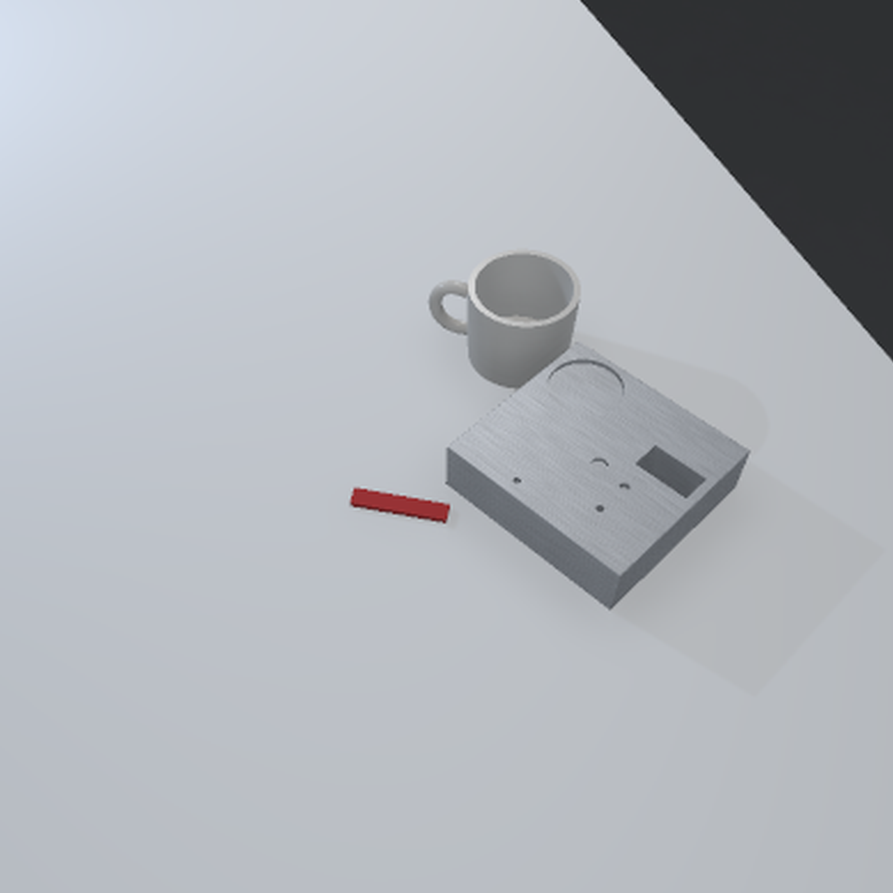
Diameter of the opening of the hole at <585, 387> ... 0.05 meters
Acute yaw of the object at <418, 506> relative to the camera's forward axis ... 80 deg
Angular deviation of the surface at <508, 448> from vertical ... 90 deg
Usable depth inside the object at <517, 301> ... 0.06 meters
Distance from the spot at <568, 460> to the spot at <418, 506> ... 0.10 meters
